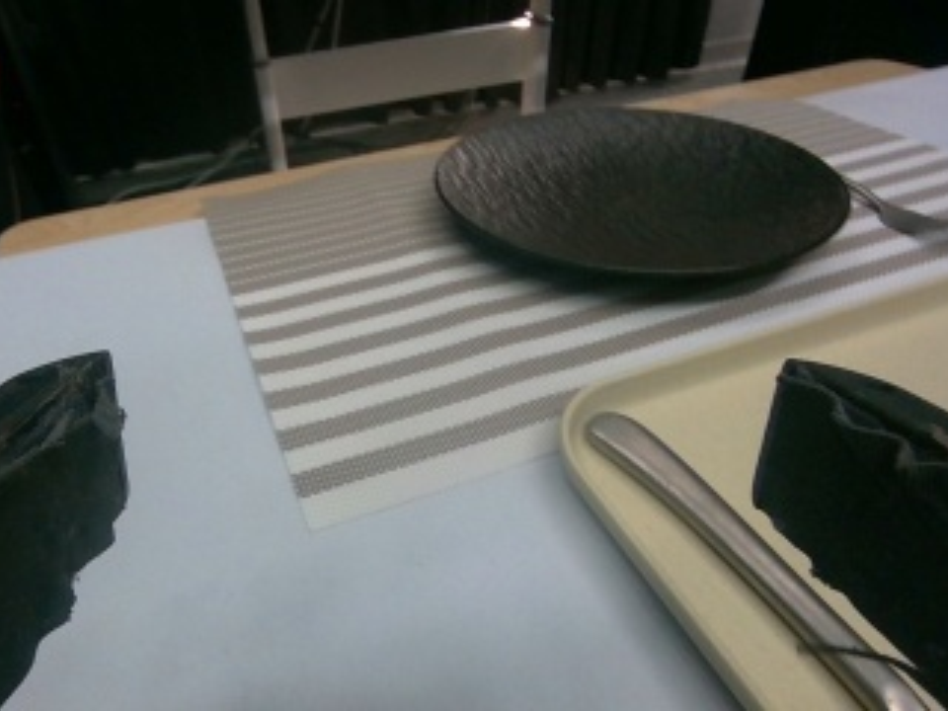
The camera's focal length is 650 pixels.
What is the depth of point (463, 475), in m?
0.221
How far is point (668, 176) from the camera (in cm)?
37.3
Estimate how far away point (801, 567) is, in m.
0.182
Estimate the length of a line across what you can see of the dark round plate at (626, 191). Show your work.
True size ≈ 20.0 cm
Edges: (439, 192), (845, 192)
Size in pixels = 845 - 439 = 406 px
